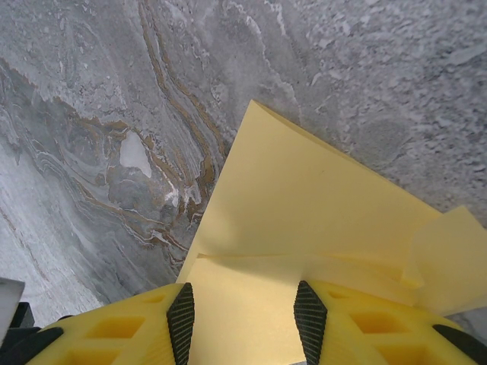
L/R of the thin yellow-orange paper sheet located at [297, 212] w.r.t. gripper ... right
the thin yellow-orange paper sheet located at [297, 212] along-axis offset from fingertips (centimeters) ... 0.6
